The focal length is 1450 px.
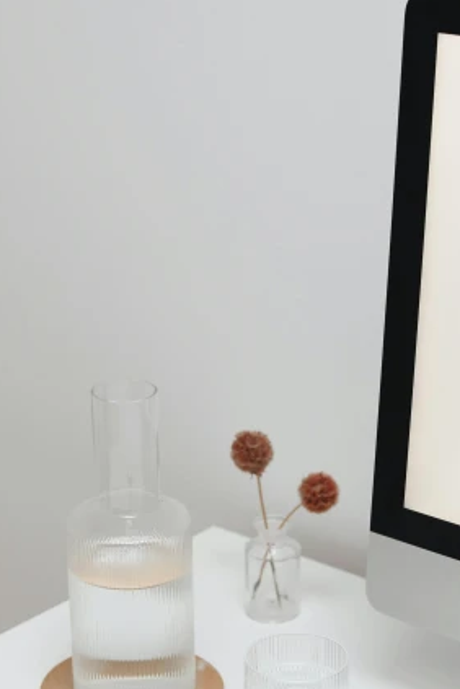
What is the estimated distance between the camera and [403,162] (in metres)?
0.88

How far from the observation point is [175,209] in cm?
124

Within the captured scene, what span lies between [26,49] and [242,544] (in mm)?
480

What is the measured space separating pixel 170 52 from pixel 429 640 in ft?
1.69

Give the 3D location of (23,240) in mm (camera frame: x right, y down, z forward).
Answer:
(-194, -98, 1357)

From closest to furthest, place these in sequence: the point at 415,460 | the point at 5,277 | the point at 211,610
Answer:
the point at 415,460 < the point at 211,610 < the point at 5,277

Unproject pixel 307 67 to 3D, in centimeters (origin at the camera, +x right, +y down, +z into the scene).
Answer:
(6, -21, 112)

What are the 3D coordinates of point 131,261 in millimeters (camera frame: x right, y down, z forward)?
(-87, -74, 1283)

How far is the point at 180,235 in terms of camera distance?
124 cm

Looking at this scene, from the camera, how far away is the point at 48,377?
1383 mm

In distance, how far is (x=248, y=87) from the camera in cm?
116

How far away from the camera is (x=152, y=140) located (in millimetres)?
1236

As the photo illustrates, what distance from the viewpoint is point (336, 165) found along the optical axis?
1126mm

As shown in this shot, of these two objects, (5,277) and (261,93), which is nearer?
(261,93)

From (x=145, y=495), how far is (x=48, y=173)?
39cm

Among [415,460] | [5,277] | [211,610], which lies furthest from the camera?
[5,277]

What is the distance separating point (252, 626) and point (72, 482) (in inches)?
13.9

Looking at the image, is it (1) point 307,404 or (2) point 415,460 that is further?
(1) point 307,404

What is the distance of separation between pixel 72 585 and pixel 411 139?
365 millimetres

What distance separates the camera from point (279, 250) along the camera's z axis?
1180mm

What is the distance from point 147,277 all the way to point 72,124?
0.15m

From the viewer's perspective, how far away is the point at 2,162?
53.1 inches

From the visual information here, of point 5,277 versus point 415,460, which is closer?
point 415,460
